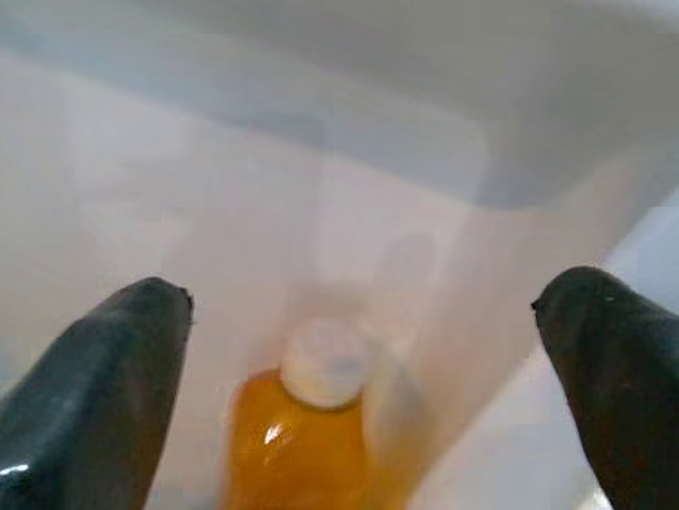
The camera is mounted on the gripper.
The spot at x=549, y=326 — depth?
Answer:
The camera is 10.1 cm from the spot at x=549, y=326.
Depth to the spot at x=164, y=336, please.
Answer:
I'd say 8.4 cm.
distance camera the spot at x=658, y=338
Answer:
I'd estimate 7.1 cm.
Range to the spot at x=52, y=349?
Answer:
The depth is 7.0 cm.
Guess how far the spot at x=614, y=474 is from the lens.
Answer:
Roughly 7.7 cm from the viewpoint.
